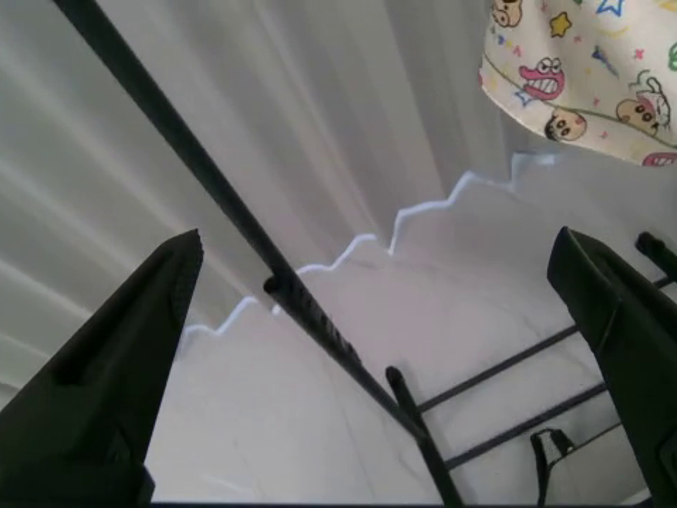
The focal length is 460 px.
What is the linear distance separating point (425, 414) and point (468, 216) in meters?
0.594

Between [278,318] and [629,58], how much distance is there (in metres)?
1.151

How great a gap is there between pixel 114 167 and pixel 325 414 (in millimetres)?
778

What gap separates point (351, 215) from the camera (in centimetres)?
136.9

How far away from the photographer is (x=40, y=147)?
92.5 centimetres

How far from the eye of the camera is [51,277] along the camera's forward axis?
1107 mm

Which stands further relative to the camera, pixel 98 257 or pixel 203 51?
pixel 98 257

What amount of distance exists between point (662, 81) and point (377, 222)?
986 millimetres

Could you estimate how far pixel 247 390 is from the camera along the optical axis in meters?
1.303

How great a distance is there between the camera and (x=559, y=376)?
103.1cm

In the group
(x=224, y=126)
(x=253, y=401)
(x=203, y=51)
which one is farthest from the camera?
(x=253, y=401)

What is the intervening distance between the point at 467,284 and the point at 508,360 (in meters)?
0.241

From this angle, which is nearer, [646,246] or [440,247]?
[646,246]

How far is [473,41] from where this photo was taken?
42.45 inches

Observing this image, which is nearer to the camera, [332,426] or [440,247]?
[332,426]

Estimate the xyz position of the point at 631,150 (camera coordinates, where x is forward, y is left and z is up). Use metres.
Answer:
(0.504, -0.324, 0.115)

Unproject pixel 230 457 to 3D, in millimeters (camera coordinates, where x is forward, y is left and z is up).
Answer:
(1205, 284, -538)

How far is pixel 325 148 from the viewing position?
1.163 metres

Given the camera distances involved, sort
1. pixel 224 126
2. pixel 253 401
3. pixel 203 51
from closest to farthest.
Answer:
1. pixel 203 51
2. pixel 224 126
3. pixel 253 401

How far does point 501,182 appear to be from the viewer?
4.561 ft

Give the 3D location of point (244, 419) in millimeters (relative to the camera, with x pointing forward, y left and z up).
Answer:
(1254, 257, -455)

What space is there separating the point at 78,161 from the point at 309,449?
85.5cm

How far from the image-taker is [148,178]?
3.446 ft
